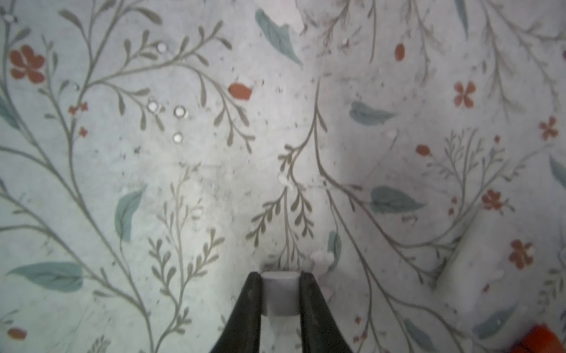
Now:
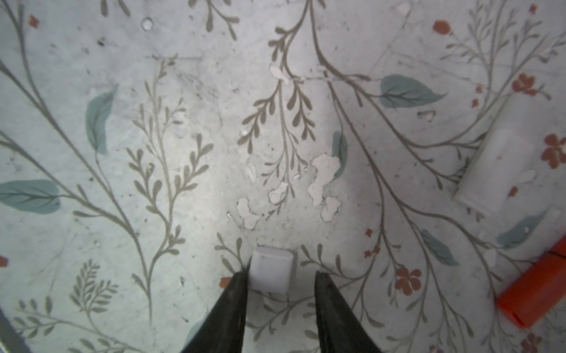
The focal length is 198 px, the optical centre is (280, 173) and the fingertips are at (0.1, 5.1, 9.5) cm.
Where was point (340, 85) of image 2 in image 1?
[336, 192]
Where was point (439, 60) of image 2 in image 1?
[420, 175]
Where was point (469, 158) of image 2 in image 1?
[446, 258]
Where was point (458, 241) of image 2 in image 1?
[438, 330]
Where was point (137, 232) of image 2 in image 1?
[148, 312]
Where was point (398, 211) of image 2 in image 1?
[384, 302]
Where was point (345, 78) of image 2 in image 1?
[341, 187]
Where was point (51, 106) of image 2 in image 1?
[87, 200]
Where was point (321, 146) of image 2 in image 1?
[318, 242]
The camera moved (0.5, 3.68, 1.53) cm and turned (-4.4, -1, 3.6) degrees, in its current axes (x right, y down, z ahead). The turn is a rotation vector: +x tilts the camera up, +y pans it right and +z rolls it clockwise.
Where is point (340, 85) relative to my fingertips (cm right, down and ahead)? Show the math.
Match in image 1: (336, 192)
Lens distortion: small, but non-square pixels can throw off triangulation
Depth ~ 8.9 cm
Right of the camera ~ 2.7 cm
Down from the camera ~ -3.7 cm
Offset = (right, down, depth) - fingertips = (2.7, -3.7, 8.9) - (0.1, 5.1, 9.5) = (2.6, -8.8, -0.6) cm
Between the fingers? no
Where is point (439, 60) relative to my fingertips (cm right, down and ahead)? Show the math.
Match in image 1: (420, 175)
Lens distortion: small
Without the rotation = (420, 175) rotated by (4.4, 1, -3.6) degrees = (425, 151)
Disparity in y = 151 - 60 = 91 px
Pixels from centre = 151 - 173 = -22 px
Depth = (focal length * move down - pixels from centre * move ahead) / disparity = (198 * 3.68 - (-22) * 1.53) / 91 = (728.64 - (-33.66)) / 91 = 762.3 / 91 = 8.4 cm
Right of the camera ~ 6.7 cm
Down from the camera ~ -4.5 cm
Offset = (right, down, depth) - fingertips = (6.7, -4.5, 8.4) - (0.1, 5.1, 9.5) = (6.6, -9.6, -1.1) cm
Between the fingers? no
